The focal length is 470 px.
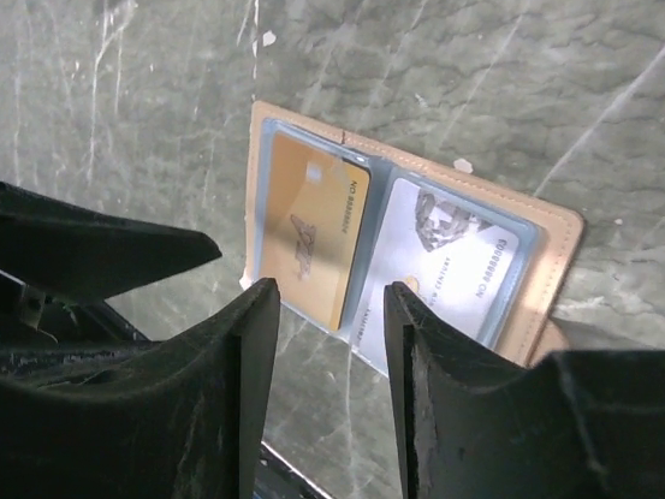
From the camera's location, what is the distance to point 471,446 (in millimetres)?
54

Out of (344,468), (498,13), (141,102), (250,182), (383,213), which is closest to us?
(498,13)

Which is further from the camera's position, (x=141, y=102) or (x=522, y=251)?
(x=141, y=102)

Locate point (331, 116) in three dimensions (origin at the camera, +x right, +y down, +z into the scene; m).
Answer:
(0.000, -0.059, 0.208)

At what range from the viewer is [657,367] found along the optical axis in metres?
0.034

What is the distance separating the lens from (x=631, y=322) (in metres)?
0.152

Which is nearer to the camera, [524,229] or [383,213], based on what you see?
[524,229]

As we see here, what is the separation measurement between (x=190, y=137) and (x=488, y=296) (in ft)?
0.637

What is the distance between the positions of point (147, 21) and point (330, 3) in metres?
0.141

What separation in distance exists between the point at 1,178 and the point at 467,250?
564 mm

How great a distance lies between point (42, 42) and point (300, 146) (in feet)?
0.935

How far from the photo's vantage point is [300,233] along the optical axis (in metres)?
0.241

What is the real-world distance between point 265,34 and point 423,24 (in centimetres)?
8.4

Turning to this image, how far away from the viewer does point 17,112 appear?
0.451 m

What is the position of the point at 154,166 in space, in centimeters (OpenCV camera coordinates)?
(-11.9, -5.6, 31.7)

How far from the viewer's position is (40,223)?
16.9cm

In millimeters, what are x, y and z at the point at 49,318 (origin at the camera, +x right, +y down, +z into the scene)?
(-258, 62, 440)

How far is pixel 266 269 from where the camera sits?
0.881ft

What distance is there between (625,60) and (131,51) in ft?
0.905

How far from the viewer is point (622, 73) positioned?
0.435ft

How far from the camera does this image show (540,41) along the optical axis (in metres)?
0.144

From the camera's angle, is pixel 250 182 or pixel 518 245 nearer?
pixel 518 245

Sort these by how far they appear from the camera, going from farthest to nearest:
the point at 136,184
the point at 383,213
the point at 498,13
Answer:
the point at 136,184 > the point at 383,213 > the point at 498,13
